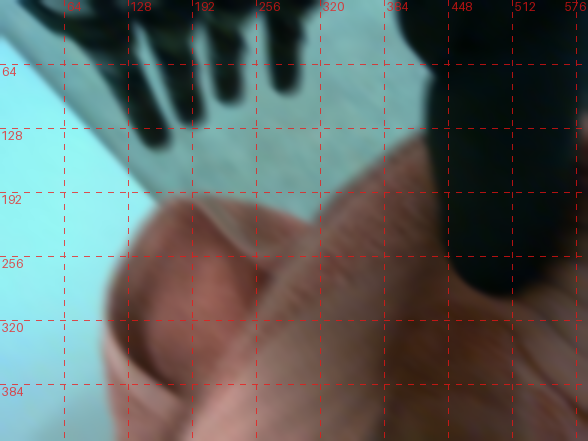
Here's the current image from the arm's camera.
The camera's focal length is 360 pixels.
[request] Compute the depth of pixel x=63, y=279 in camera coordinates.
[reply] About 419 millimeters
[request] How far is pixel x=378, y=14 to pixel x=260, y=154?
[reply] About 252 millimeters
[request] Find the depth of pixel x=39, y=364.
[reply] About 384 millimeters
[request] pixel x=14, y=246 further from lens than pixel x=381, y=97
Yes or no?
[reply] No
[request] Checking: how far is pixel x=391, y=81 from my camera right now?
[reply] About 503 millimeters
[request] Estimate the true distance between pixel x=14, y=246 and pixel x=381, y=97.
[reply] About 490 millimeters
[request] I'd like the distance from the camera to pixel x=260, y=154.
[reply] About 520 millimeters
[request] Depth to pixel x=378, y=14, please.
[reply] About 491 millimeters
